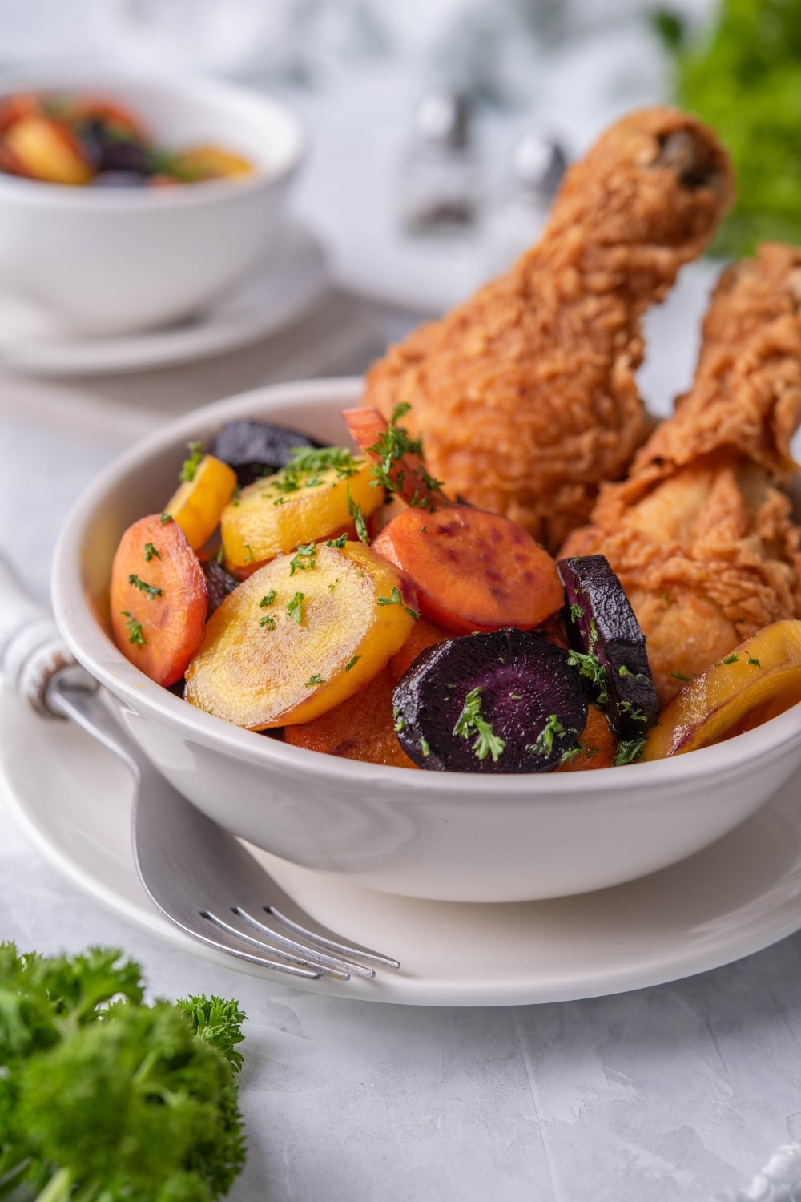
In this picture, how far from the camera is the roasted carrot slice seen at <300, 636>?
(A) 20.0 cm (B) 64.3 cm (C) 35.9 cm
C
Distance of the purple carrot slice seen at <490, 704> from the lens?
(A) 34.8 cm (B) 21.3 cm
A
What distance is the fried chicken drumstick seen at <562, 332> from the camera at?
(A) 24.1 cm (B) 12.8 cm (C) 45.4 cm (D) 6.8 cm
C
